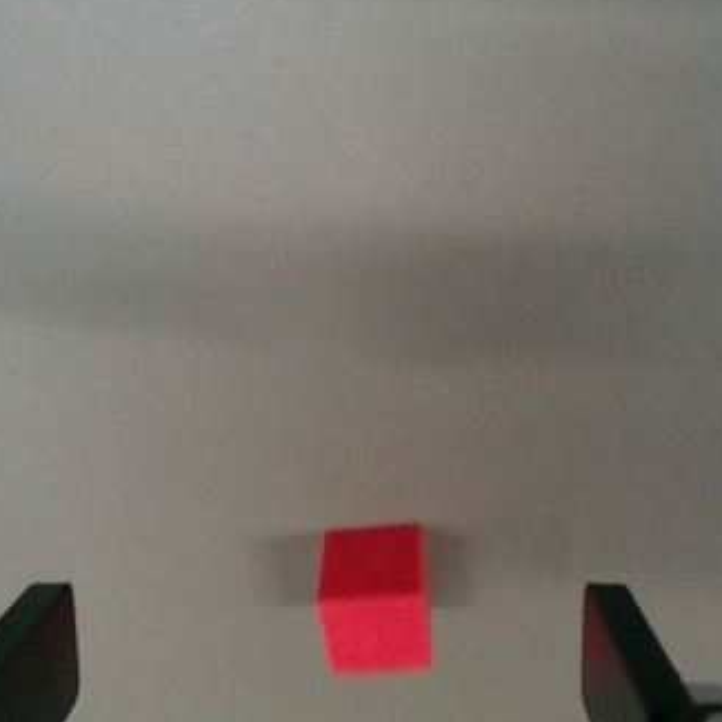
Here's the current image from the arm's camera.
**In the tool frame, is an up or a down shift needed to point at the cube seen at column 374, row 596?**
Down

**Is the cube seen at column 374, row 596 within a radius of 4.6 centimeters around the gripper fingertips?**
Nope

